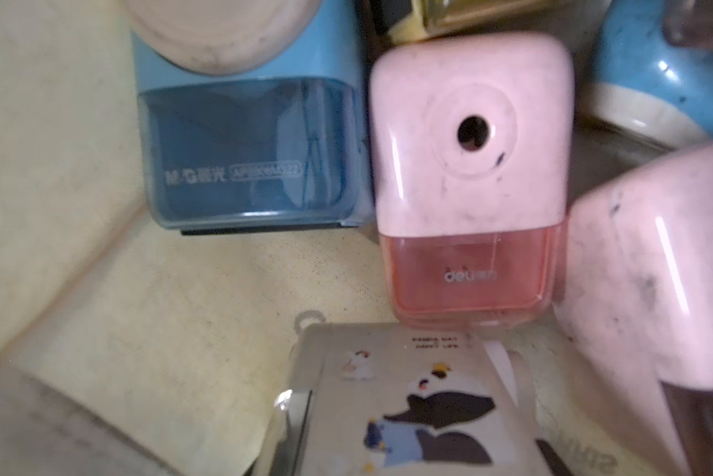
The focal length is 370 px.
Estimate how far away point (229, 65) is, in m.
0.082
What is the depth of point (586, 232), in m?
0.097
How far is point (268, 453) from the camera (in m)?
0.077
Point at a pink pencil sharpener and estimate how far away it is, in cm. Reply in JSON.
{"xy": [470, 100], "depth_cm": 8.9}
